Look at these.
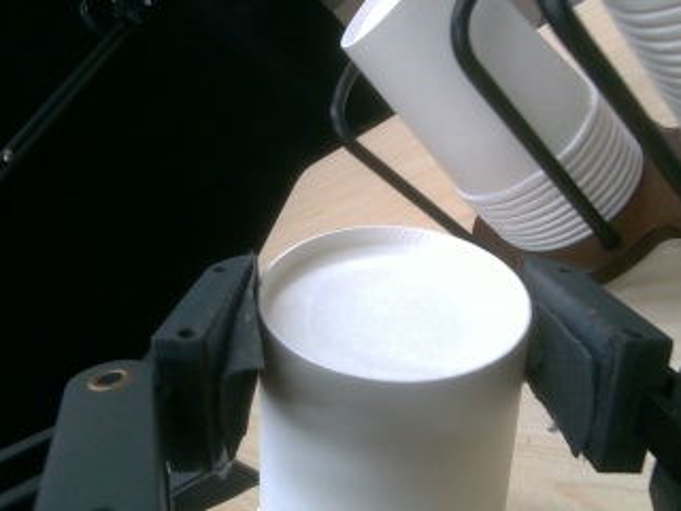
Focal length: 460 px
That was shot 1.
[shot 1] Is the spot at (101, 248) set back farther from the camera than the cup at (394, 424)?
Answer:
yes
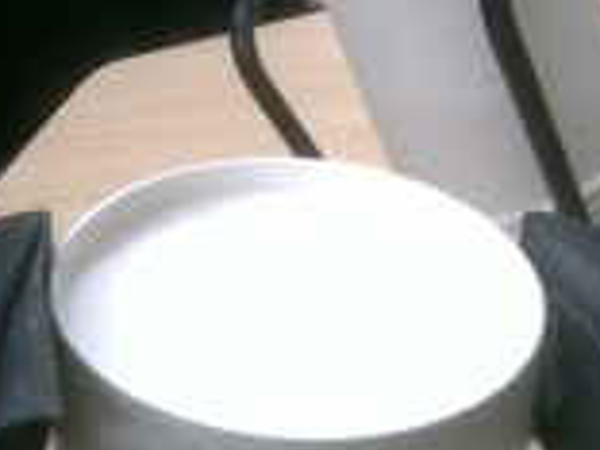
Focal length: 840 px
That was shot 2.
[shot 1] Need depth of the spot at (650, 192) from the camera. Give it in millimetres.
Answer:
Somewhere near 195 mm.
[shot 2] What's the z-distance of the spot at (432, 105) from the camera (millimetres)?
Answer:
That's 206 mm.
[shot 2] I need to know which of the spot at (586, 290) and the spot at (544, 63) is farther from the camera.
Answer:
The spot at (544, 63), by depth.
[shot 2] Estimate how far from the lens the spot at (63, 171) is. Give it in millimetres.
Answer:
The depth is 515 mm.
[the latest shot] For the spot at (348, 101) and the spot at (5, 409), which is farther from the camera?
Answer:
The spot at (348, 101) sits farther back.
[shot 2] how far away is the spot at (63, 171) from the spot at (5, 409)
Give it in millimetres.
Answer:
Around 464 mm, point to point.
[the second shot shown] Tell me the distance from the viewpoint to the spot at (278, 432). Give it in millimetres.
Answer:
It's about 72 mm away.
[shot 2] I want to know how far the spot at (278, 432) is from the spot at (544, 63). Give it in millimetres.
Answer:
They're about 148 mm apart.
